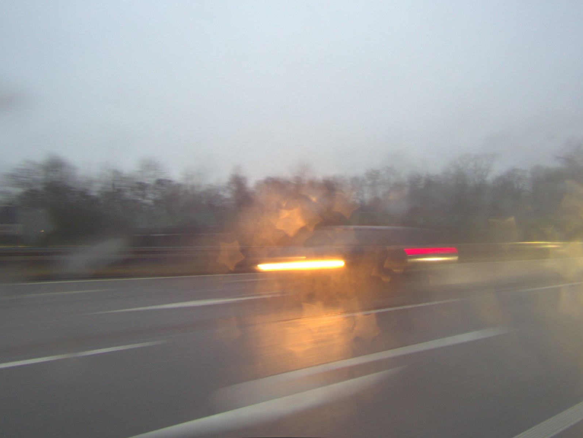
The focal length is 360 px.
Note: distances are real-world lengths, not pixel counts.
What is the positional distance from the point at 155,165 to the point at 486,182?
3526 centimetres

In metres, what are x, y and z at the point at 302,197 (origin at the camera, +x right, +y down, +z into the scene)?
(1.30, -2.38, 40.95)

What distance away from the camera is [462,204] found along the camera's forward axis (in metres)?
38.2

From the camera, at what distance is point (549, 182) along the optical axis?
1380 inches

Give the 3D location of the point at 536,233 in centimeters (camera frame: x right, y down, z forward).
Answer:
(1279, 72, 1897)

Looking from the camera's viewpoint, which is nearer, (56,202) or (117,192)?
(56,202)

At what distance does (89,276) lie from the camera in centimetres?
870

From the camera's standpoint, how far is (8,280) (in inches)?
317

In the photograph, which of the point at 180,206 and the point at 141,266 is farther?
the point at 180,206

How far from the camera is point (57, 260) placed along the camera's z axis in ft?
30.6

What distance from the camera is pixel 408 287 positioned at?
8.22 metres

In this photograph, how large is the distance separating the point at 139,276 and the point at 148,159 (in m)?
34.5

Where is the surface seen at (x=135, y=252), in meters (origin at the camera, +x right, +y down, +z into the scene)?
(-4.36, 0.89, 9.90)

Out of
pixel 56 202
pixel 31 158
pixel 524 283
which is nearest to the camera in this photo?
pixel 524 283

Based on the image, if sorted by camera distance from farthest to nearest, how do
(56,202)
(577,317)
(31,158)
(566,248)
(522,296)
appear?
(31,158) > (56,202) > (566,248) > (522,296) > (577,317)

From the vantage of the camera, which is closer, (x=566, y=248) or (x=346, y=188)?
(x=566, y=248)

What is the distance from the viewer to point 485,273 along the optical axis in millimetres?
10332

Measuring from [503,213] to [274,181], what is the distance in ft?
88.6

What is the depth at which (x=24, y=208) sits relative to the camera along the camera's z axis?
986 inches

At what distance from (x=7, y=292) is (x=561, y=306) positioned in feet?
39.0

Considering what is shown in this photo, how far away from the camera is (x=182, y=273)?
9.67 meters

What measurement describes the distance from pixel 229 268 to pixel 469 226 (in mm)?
11543

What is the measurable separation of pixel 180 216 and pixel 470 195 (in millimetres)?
32345
